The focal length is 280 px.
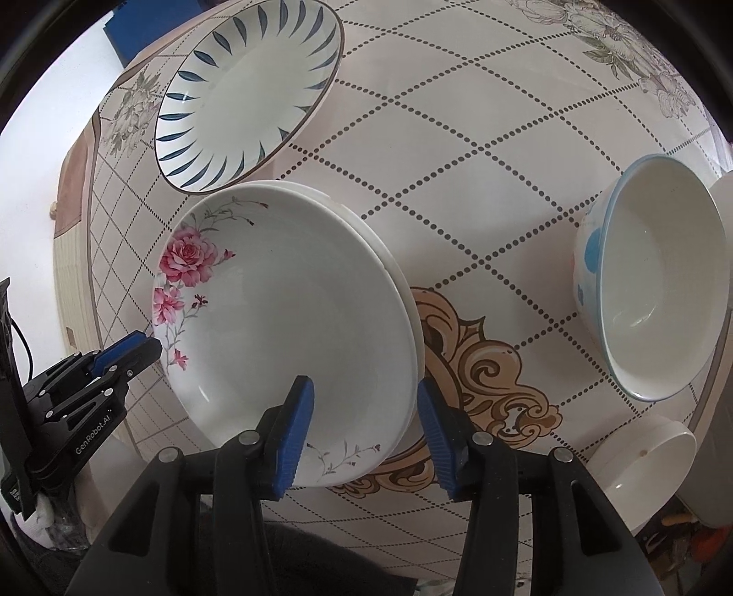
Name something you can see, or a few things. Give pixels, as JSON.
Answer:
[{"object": "dotted bowl", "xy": [655, 284]}, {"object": "plain white bowl", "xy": [650, 453]}]

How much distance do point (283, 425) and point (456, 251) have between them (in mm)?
123

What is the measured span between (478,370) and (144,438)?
1.664 ft

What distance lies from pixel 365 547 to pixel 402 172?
0.356m

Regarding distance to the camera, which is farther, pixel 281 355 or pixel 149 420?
pixel 149 420

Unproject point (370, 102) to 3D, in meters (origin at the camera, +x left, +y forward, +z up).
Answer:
(-0.004, 0.140, 0.129)

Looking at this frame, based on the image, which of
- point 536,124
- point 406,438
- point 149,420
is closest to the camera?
point 536,124

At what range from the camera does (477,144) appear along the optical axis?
13.0cm

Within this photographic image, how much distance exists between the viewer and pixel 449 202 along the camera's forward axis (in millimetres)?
143

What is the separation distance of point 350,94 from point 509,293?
15.8 centimetres

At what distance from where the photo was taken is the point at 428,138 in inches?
5.40

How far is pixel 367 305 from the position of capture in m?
0.141

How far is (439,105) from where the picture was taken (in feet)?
0.425

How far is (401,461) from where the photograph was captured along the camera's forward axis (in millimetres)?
191

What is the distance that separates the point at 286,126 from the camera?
0.156 m

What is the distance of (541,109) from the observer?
0.111 metres

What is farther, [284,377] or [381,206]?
[284,377]

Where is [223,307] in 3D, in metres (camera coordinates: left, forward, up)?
(0.100, 0.182, 0.003)
